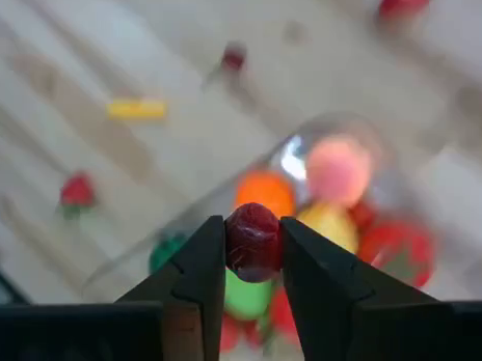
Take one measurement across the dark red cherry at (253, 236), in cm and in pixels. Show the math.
Physical size ≈ 2.4 cm
Opposite edges: (253, 203), (253, 282)
Apparent size = 282 - 203 = 79 px
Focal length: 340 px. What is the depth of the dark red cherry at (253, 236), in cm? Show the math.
Depth = focal length × physical size / apparent size = 340 × 2.4 / 79 = 10.3 cm
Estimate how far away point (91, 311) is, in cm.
3.4
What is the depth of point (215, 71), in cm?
31.6
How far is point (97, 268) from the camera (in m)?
0.395
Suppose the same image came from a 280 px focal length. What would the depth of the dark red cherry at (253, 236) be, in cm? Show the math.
Depth = focal length × physical size / apparent size = 280 × 2.4 / 79 = 8.5 cm
